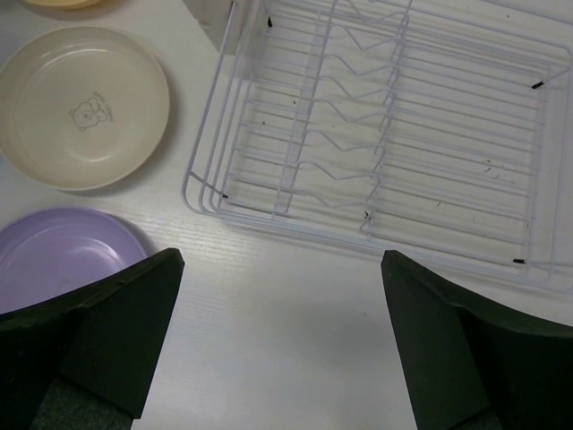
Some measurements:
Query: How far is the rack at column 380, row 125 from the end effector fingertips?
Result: 33.1 centimetres.
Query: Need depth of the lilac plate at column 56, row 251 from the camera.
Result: Depth: 39.0 centimetres.
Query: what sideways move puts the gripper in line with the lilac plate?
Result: 26.1 centimetres to the left, roughly.
